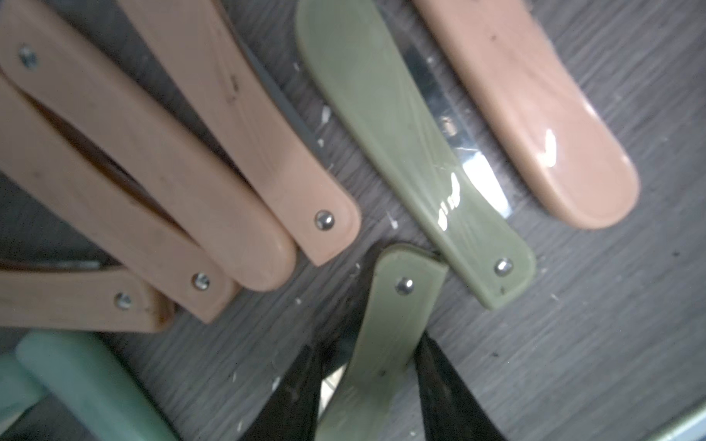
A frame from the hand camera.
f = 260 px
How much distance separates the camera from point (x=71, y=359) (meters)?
0.096
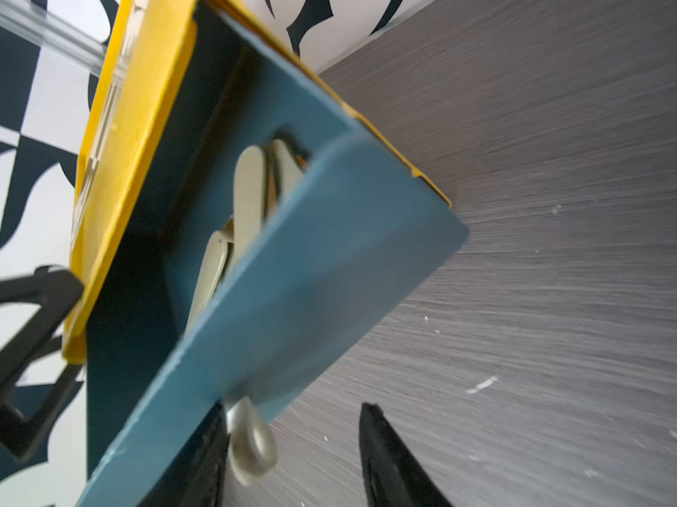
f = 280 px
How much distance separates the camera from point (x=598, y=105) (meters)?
0.210
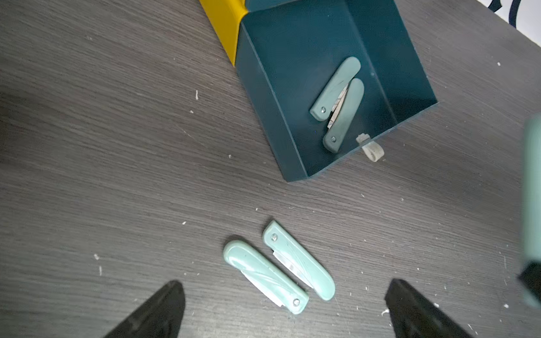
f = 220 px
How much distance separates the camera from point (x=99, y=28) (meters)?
0.214
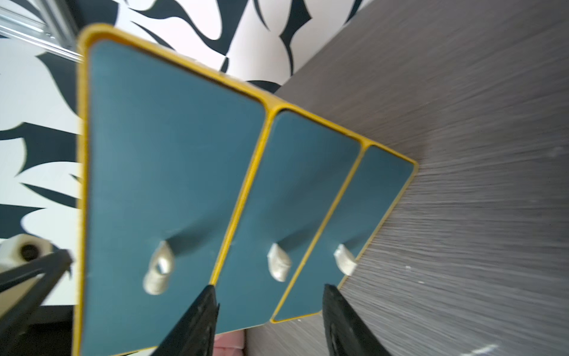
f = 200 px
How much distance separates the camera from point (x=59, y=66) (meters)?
0.391
